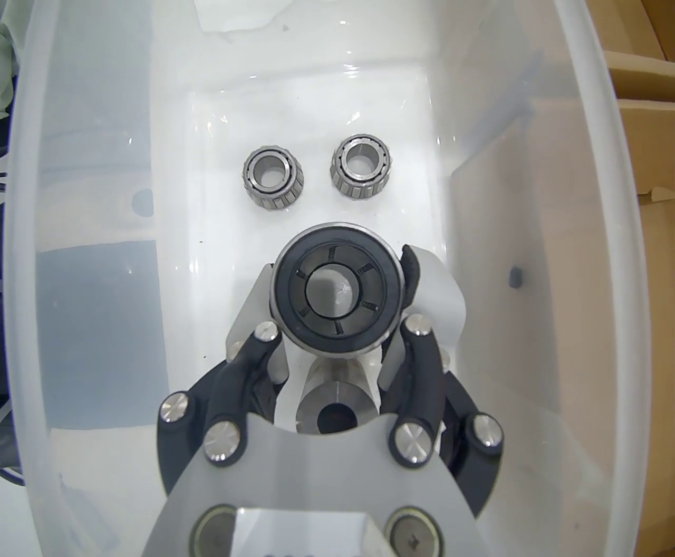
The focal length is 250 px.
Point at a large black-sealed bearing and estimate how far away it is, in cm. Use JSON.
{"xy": [293, 271], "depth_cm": 10.2}
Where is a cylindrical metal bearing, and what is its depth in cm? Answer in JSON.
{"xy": [272, 174], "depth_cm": 16.0}
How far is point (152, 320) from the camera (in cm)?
16.9
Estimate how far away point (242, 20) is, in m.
0.133
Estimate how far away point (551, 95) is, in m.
0.080
